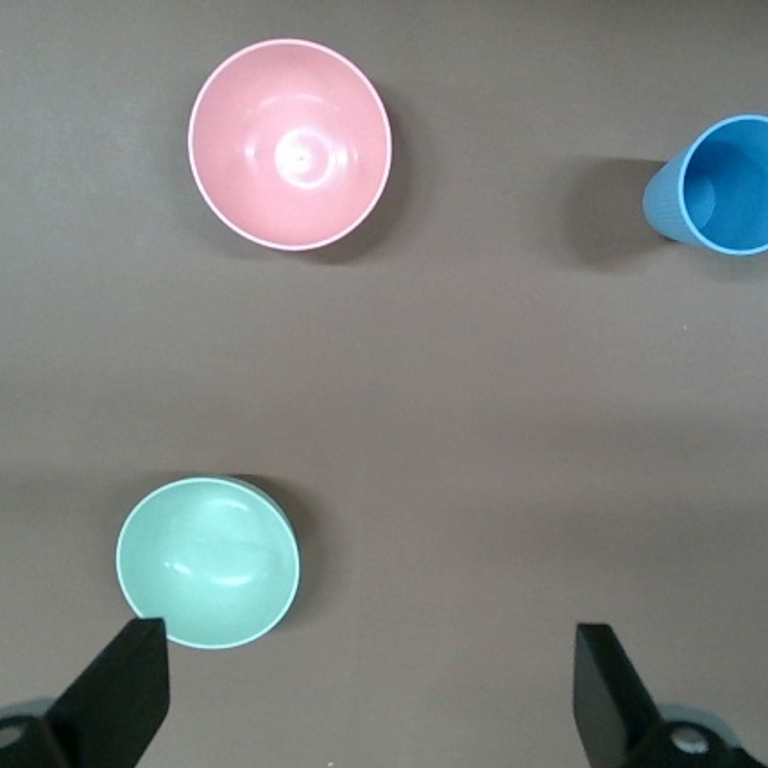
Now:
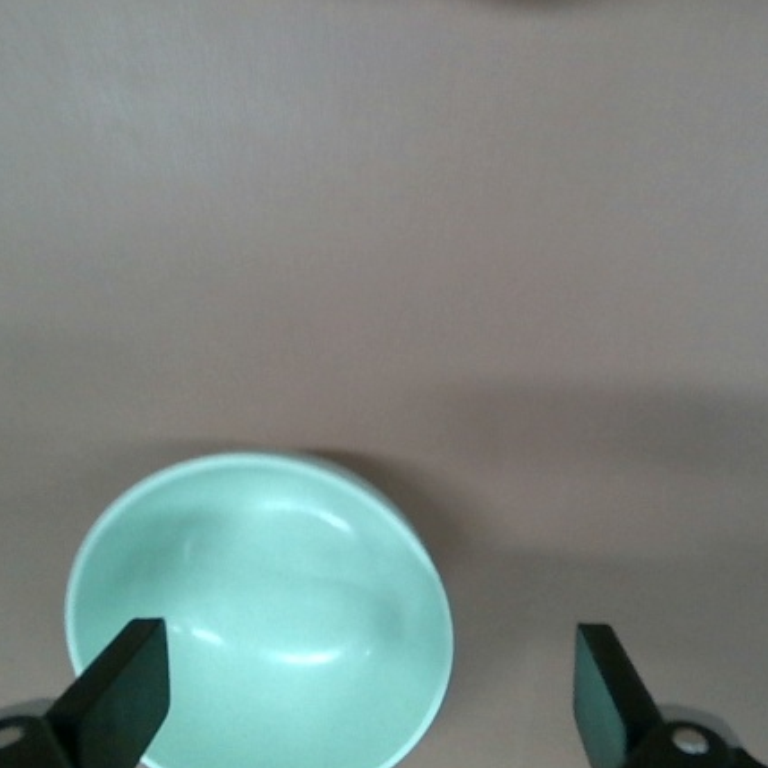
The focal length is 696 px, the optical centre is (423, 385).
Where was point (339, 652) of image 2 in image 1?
[248, 577]
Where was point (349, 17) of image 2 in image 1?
[252, 270]
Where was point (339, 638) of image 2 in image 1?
[248, 570]
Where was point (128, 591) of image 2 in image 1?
[144, 549]
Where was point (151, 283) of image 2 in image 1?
[155, 393]
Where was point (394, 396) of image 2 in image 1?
[277, 448]
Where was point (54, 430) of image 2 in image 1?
[103, 466]
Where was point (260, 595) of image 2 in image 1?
[210, 550]
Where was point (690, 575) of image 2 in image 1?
[430, 537]
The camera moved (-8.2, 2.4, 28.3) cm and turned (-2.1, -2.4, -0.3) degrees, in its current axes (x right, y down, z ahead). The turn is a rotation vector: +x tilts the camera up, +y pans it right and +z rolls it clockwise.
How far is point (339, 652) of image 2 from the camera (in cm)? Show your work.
In image 1: (248, 577)
Lens distortion: small
Without the rotation = (248, 577) rotated by (2.1, 2.4, 0.3) degrees = (279, 547)
Shift in y = 547 - 652 = -105 px
Pixels from centre = 547 - 385 = 162 px
Depth = (focal length * move down - pixels from centre * move ahead) / shift = (696 * 2.4 - 162 * 28.3) / (-105) = (1670.4 - 4584.6) / (-105) = -2914.2 / (-105) = 27.8 cm
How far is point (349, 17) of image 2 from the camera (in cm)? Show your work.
In image 1: (252, 270)
Lens distortion: small
Without the rotation = (252, 270) rotated by (2.1, 2.4, 0.3) degrees = (282, 244)
Shift in y = 244 - 17 = 227 px
Pixels from centre = 244 - 385 = -141 px
Depth = (focal length * move down - pixels from centre * move ahead) / shift = (696 * 2.4 - (-141) * 28.3) / 227 = (1670.4 - (-3990.3)) / 227 = 5660.7 / 227 = 24.9 cm
